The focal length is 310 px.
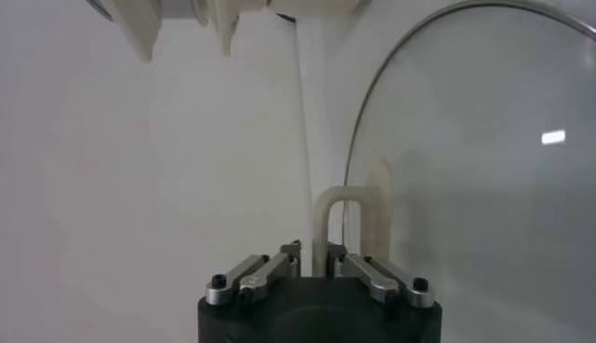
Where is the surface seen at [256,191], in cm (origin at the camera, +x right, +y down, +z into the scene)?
(-7.2, 3.1, 51.2)

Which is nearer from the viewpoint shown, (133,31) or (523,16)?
(523,16)

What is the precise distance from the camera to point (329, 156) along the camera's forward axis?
1.348 feet

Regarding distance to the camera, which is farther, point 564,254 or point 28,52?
point 28,52

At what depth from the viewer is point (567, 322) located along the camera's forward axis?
12.5 centimetres

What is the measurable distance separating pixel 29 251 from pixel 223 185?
0.30 m

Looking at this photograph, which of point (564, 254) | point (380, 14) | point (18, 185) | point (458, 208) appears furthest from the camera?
point (18, 185)

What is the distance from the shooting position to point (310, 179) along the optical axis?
518mm

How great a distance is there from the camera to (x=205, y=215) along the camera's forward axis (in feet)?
1.63

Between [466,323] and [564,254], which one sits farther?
[466,323]

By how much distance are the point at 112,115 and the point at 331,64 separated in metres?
0.36

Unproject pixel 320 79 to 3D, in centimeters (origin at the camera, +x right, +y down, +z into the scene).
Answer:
(2.9, -12.6, 41.4)

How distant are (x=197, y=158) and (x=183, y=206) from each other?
3.15 inches

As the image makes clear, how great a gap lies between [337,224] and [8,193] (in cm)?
49.4

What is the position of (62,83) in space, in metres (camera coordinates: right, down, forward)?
(-0.374, -0.141, 0.479)

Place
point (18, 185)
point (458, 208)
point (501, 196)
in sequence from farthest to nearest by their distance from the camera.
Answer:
1. point (18, 185)
2. point (458, 208)
3. point (501, 196)

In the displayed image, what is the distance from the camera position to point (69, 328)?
0.46m

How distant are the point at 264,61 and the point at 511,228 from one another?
468mm

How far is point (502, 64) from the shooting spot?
14.3 centimetres

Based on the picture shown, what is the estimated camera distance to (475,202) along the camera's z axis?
167 millimetres

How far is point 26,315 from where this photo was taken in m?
0.45

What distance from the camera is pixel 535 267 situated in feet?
0.45

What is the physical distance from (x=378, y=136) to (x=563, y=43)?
0.514 feet
